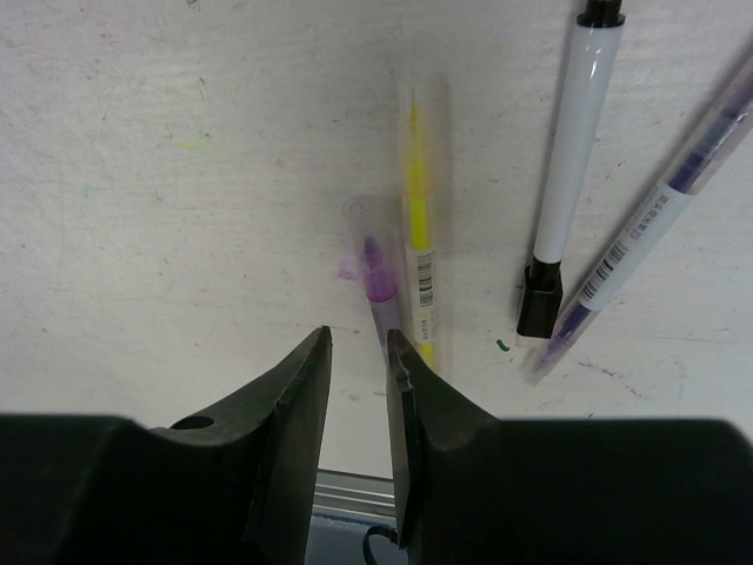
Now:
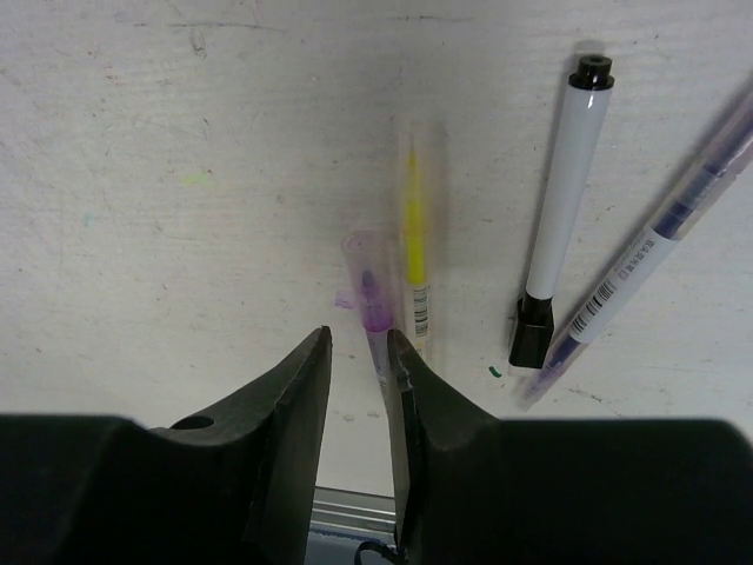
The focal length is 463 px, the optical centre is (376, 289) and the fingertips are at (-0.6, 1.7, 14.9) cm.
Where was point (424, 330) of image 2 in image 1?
[429, 299]
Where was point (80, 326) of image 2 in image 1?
[85, 304]
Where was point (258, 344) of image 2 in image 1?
[261, 320]
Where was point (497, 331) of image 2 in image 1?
[503, 301]
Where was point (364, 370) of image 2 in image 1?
[369, 345]
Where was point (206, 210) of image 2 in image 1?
[205, 177]
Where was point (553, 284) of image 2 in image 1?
[562, 246]
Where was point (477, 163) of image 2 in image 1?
[481, 117]
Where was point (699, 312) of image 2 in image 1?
[715, 276]
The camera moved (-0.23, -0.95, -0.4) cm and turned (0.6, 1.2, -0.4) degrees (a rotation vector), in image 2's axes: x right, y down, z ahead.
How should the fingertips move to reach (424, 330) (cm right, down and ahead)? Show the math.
Match in image 1: (429, 299)
Lens distortion: small
With the camera's turn undone = (429, 299) rotated by (-0.6, -1.2, 0.4) degrees = (419, 304)
Shift in y = 304 − 330 = -26 px
Pixels from centre = 304 − 289 = 15 px
Depth = (focal length × move down − pixels from centre × move ahead) / shift = (463 × (-0.95) − 15 × (-0.4)) / (-26) = (-439.85 − (-6)) / (-26) = -433.85 / (-26) = 16.7 cm
Right of the camera = (x − centre x) × depth / focal length = (424 − 376) × 16.7 / 463 = 1.7 cm
Down from the camera = (y − centre y) × depth / focal length = (330 − 289) × 16.7 / 463 = 1.5 cm
From the fingertips = (right, down, depth) − fingertips = (1.7, 1.5, 16.7) − (-0.6, 1.7, 14.9) = (2.3, -0.2, 1.8) cm
Between the fingers? maybe
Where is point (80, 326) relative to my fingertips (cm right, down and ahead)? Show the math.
Match in image 1: (85, 304)
Lens distortion: small
With the camera's turn undone = (85, 304) rotated by (-0.6, -1.2, 0.4) degrees = (71, 307)
Shift in y = 307 − 326 = -19 px
Pixels from centre = 307 − 289 = 18 px
Depth = (focal length × move down − pixels from centre × move ahead) / shift = (463 × (-0.95) − 18 × (-0.4)) / (-19) = (-439.85 − (-7.2)) / (-19) = -432.65 / (-19) = 22.8 cm
Right of the camera ≈ -14.8 cm
Down from the camera ≈ 1.8 cm
From the fingertips = (right, down, depth) − fingertips = (-14.8, 1.8, 22.8) − (-0.6, 1.7, 14.9) = (-14.2, 0.1, 7.9) cm
Between the fingers? no
